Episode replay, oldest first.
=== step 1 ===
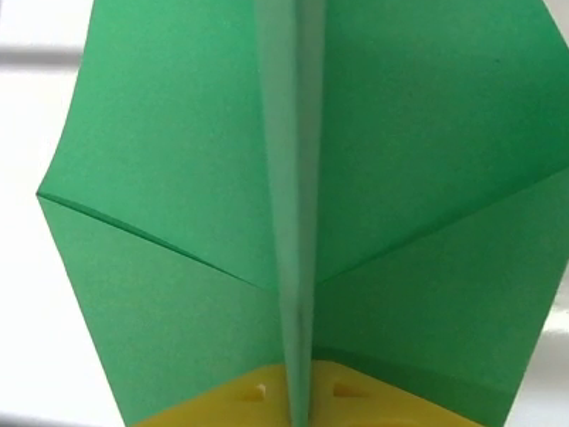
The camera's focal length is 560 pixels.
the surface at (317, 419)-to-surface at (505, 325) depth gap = 23 mm
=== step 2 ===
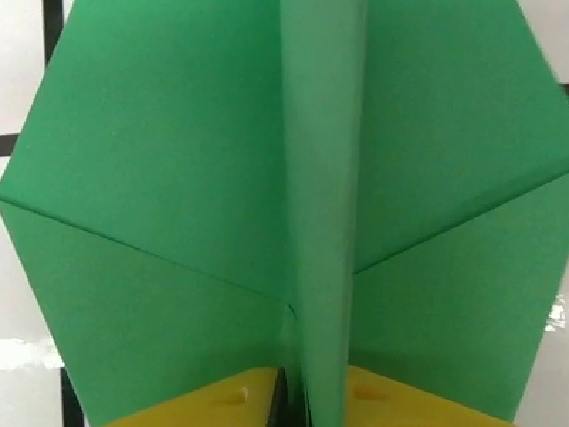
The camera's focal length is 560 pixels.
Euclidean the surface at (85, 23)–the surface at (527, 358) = 95 mm
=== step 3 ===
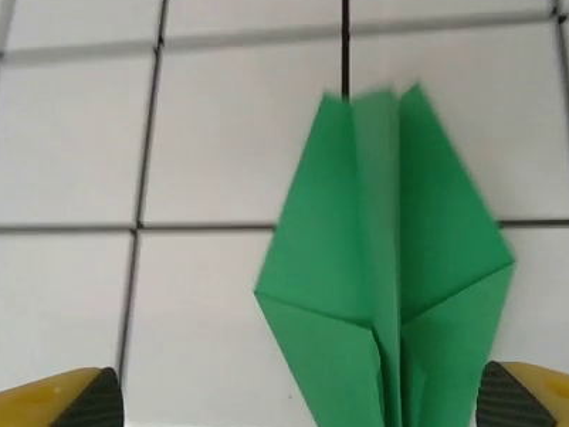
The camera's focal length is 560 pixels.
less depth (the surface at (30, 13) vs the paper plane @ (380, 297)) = the paper plane @ (380, 297)
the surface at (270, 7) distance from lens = 289 mm
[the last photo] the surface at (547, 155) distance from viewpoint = 242 mm
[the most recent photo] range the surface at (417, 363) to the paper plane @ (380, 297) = 29 mm
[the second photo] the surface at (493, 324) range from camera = 94 mm
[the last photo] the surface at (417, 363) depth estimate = 221 mm
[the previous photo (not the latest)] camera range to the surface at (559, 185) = 94 mm
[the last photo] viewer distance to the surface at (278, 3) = 289 mm
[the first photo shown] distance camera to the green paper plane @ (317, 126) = 87 mm
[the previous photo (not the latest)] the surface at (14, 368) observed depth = 100 mm
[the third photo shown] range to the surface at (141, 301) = 260 mm
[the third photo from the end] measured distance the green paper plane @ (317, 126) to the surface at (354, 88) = 8 mm
